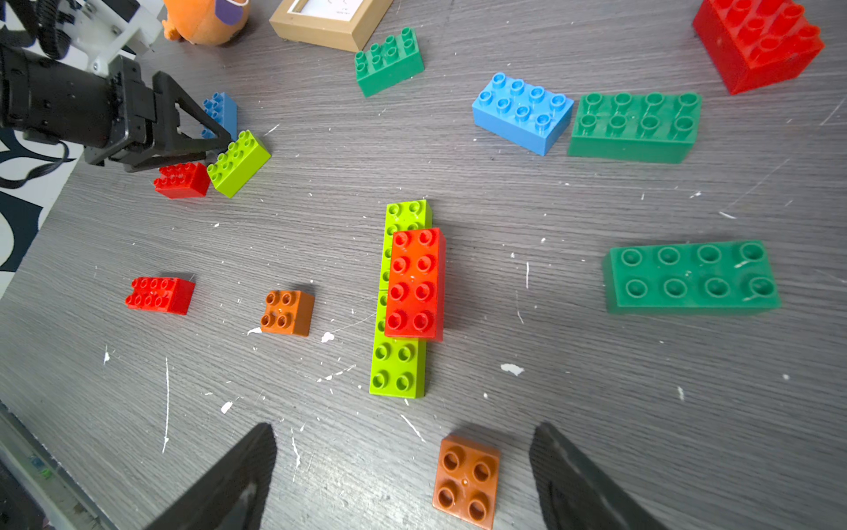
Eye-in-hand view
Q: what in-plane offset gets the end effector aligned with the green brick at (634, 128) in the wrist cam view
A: 0.137 m right, then 0.078 m up
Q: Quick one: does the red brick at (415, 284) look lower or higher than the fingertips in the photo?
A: higher
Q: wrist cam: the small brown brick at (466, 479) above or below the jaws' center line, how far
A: 0.076 m down
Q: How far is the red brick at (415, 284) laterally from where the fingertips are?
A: 0.003 m right
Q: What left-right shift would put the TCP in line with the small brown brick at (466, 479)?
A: 0.030 m right
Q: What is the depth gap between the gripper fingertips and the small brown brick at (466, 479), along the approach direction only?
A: 0.031 m
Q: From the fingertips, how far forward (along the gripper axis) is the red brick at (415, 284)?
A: 0.095 m
